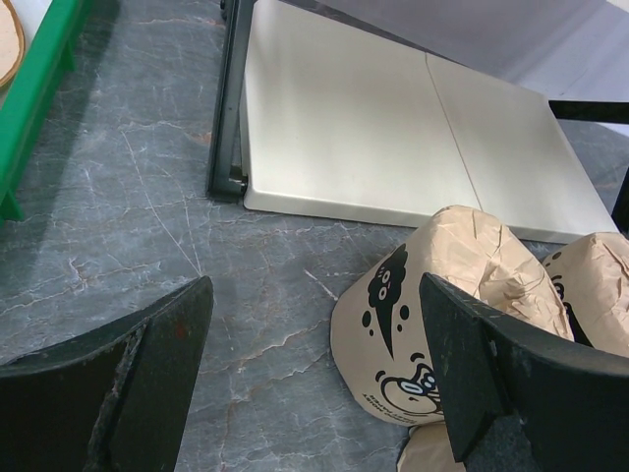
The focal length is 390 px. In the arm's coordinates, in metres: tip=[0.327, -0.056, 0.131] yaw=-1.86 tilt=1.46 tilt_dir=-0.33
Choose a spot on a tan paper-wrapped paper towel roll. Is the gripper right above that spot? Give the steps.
Tan paper-wrapped paper towel roll: at (464, 245)
Going straight down, the gripper lands at: (243, 362)
Offset right in the picture ≈ 0.091 m
Offset up in the picture ≈ 0.045 m
Picture right, in the arm's axes = (cos(yaw), sin(yaw)) = (cos(-1.86), sin(-1.86)) = (-0.285, -0.958)
Picture up, in the arm's axes = (-sin(yaw), cos(yaw)) = (0.958, -0.285)
Move = offset right * picture right + offset up * picture up = 0.091 * (-0.285, -0.958) + 0.045 * (0.958, -0.285) = (0.017, -0.100) m
Target = tip + move = (0.327, -0.056) + (0.017, -0.100) = (0.344, -0.156) m
Length of the move = sqrt(0.017^2 + (-0.100)^2) = 0.101 m
Lined up (within 0.02 m)? 0.101 >= 0.02, so no
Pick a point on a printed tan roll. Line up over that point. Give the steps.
Printed tan roll: at (427, 452)
Going straight down, the gripper lands at: (243, 362)
Offset right in the picture ≈ 0.115 m
Offset up in the picture ≈ -0.049 m
Picture right, in the arm's axes = (cos(yaw), sin(yaw)) = (cos(-1.86), sin(-1.86)) = (-0.285, -0.958)
Picture up, in the arm's axes = (-sin(yaw), cos(yaw)) = (0.958, -0.285)
Move = offset right * picture right + offset up * picture up = 0.115 * (-0.285, -0.958) + (-0.049) * (0.958, -0.285) = (-0.080, -0.096) m
Target = tip + move = (0.327, -0.056) + (-0.080, -0.096) = (0.247, -0.152) m
Length of the move = sqrt((-0.080)^2 + (-0.096)^2) = 0.125 m
Lined up before moving (within 0.02 m)? 0.125 >= 0.02, so no
